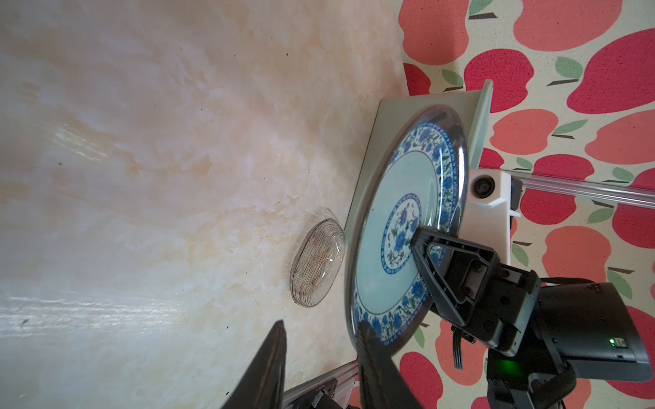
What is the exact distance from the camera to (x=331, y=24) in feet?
1.055

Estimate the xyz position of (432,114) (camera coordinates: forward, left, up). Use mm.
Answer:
(130, -62, 46)

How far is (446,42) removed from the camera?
492 millimetres

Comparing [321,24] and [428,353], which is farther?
[428,353]

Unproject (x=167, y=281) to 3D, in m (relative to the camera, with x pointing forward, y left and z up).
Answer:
(0.218, 0.147, -0.072)

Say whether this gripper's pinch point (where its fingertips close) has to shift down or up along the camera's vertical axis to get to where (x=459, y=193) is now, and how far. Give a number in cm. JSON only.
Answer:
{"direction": "up", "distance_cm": 5.6}

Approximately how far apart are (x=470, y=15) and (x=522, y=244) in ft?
2.105

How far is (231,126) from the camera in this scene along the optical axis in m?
0.236

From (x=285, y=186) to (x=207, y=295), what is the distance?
15.3 cm

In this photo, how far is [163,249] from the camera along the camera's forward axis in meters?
0.208

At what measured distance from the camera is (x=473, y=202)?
225 millimetres

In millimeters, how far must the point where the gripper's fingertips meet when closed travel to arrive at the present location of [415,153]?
111

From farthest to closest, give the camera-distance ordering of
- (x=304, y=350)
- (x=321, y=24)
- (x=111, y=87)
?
(x=304, y=350) > (x=321, y=24) > (x=111, y=87)

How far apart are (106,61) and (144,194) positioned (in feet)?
0.294

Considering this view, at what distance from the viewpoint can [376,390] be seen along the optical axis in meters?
0.066

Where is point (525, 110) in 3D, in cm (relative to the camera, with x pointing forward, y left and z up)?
(56.9, -50.6, 20.7)

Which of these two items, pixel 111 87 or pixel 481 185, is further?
pixel 481 185

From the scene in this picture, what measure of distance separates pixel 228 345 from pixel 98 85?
0.942 ft

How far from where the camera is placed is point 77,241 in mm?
162

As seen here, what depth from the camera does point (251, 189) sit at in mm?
273

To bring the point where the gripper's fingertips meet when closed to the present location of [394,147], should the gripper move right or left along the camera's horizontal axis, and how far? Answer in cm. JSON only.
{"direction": "right", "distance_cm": 3.5}

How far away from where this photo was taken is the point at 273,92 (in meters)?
0.269

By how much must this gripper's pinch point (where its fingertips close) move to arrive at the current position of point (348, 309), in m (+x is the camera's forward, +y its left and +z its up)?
(0.032, -0.015, -0.006)

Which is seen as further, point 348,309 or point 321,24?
point 321,24

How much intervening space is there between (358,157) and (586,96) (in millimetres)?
505

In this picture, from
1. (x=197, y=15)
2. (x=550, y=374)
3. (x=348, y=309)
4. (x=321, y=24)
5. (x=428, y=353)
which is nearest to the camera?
(x=348, y=309)

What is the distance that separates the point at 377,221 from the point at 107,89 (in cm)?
20.0
